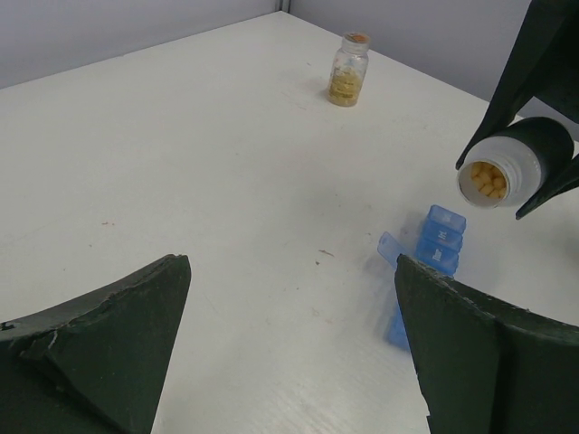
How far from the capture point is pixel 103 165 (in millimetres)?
396

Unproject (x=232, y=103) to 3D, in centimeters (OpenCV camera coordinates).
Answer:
(-8.3, -17.0, 51.4)

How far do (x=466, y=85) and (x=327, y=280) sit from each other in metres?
0.554

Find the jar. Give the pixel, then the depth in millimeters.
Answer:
[348,70], 511 millimeters

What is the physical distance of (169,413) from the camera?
243mm

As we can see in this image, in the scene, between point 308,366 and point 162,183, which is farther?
point 162,183

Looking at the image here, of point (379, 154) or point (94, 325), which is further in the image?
point (379, 154)

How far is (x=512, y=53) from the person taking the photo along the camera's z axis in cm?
21.9

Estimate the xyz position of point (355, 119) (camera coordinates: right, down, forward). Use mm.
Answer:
(98, -150, 527)

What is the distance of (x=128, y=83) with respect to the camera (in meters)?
0.515

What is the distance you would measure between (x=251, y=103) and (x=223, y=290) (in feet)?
1.028

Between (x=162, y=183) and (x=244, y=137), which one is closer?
(x=162, y=183)

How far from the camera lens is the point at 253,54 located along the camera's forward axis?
62.8 cm

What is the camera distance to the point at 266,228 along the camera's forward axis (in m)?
0.365

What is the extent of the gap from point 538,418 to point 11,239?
393mm

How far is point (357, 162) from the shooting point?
45.8cm

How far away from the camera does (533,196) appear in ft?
0.793

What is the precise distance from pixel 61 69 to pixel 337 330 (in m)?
0.561
